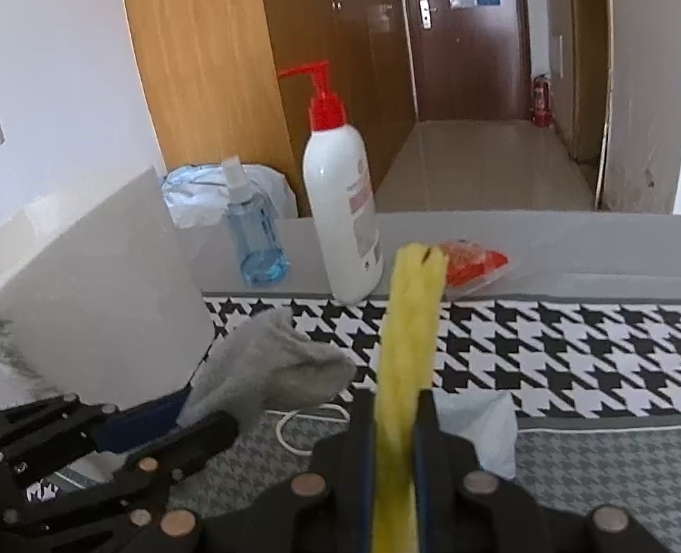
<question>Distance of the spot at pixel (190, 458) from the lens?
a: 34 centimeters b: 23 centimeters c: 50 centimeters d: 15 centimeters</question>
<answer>d</answer>
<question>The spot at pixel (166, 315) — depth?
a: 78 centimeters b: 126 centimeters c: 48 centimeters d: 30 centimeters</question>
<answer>d</answer>
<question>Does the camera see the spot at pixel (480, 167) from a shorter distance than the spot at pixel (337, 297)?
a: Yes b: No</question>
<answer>b</answer>
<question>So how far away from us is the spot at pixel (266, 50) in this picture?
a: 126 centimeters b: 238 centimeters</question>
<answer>a</answer>
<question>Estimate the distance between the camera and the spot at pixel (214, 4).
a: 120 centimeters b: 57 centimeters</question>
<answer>a</answer>
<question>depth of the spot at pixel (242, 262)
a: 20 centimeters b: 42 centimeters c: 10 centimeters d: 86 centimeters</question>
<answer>b</answer>
